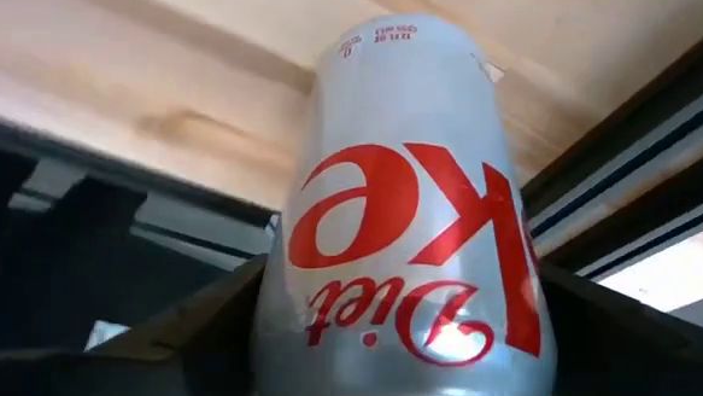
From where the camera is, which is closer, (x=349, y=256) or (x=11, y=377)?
(x=11, y=377)

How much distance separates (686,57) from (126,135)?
0.748ft

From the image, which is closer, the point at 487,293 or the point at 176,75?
the point at 487,293

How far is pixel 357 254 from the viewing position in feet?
0.239

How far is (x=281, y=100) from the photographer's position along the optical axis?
15.8 centimetres

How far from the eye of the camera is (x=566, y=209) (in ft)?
0.596

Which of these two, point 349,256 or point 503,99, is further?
point 503,99

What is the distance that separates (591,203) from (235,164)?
17.0cm

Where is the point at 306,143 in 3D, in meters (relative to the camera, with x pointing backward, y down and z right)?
(-0.102, -0.014, -0.011)

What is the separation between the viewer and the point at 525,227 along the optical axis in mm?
86

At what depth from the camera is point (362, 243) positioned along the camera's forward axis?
74mm

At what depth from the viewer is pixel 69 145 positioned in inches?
7.48

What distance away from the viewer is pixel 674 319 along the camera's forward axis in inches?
2.61

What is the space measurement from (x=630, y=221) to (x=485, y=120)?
0.141 meters

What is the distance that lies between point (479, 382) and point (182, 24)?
14.4 cm

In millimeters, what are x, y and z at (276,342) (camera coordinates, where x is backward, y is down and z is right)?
(-74, 27, -14)

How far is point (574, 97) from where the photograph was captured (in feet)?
0.481

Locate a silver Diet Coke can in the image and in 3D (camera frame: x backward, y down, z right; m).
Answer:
(403, 203), at (-0.077, 0.001, 0.010)
